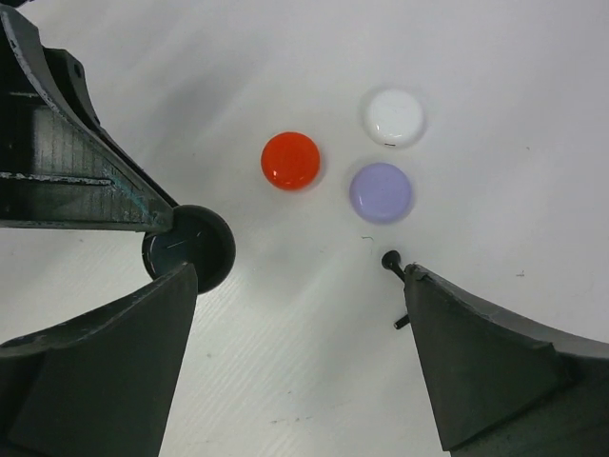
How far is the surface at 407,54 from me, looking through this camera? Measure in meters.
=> Around 0.33 m
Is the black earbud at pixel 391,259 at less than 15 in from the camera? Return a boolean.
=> True
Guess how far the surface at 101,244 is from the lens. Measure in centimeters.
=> Around 32 cm
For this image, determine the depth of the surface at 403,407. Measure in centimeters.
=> Around 28 cm
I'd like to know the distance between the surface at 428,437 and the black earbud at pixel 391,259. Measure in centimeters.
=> Around 14 cm
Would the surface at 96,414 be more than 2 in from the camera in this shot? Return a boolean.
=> True
